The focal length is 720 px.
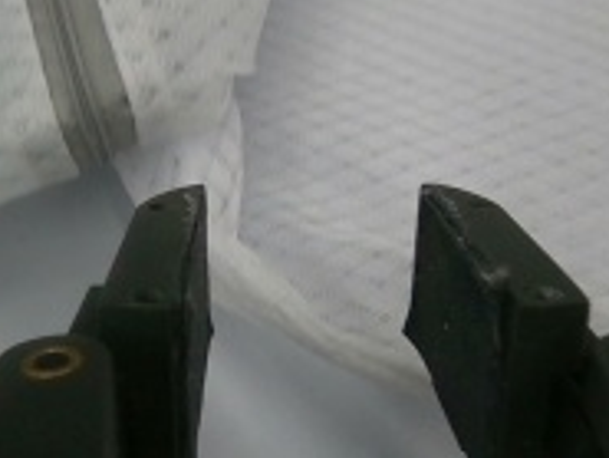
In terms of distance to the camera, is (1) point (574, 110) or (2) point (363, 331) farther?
(1) point (574, 110)

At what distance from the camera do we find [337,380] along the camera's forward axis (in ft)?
0.48

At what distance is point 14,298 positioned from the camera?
17.2cm

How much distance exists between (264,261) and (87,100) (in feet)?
0.17

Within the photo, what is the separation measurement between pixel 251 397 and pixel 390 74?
0.282 feet

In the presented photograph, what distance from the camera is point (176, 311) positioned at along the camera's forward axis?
0.237 ft

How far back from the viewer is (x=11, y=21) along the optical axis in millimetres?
119

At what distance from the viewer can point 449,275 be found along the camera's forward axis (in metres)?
0.09

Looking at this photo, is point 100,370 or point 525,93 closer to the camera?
point 100,370

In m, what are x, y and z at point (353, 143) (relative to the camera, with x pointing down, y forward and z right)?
(-0.020, 0.169, 0.011)

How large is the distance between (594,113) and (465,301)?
0.373ft

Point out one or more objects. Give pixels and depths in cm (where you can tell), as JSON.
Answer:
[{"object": "mesh bag", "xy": [594, 77]}, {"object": "zipper", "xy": [60, 41], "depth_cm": 11.8}]

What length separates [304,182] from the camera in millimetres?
165

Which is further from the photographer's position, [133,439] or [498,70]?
[498,70]

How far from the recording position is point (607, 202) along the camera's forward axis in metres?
0.16

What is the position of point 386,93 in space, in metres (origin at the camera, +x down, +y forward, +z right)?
(-0.033, 0.176, 0.020)

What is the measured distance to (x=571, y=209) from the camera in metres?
0.16

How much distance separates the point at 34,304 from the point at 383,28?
4.50 inches
